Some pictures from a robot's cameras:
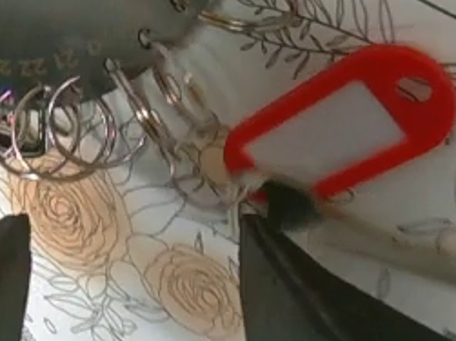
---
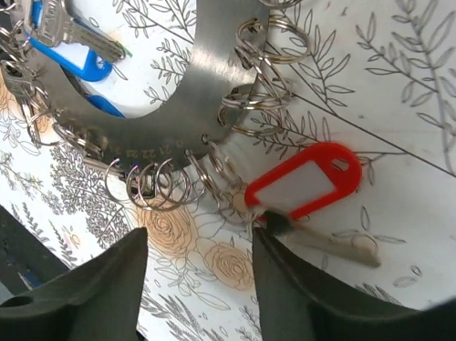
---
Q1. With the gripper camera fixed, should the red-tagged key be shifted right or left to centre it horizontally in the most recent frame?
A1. left

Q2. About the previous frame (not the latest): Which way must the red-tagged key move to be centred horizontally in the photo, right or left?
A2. left

